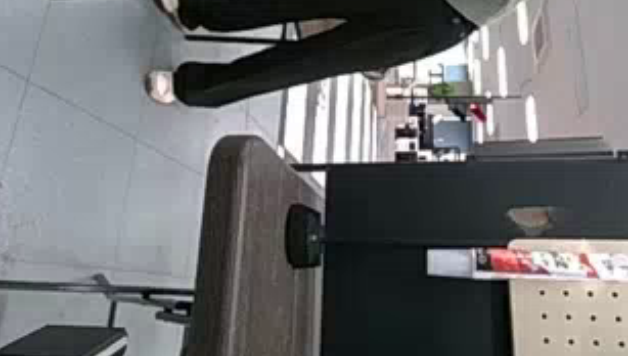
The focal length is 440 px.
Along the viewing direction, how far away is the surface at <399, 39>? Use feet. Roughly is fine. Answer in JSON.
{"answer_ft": 4}
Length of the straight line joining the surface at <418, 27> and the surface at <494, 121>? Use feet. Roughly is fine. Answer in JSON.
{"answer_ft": 18}
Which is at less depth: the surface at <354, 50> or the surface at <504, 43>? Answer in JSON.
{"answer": "surface at <354, 50>"}
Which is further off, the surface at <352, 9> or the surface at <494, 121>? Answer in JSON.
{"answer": "surface at <494, 121>"}
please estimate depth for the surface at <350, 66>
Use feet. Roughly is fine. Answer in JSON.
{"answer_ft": 4}
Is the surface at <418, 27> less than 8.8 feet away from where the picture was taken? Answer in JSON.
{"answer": true}
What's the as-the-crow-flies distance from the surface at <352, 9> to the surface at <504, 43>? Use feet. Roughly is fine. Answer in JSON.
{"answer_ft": 19}
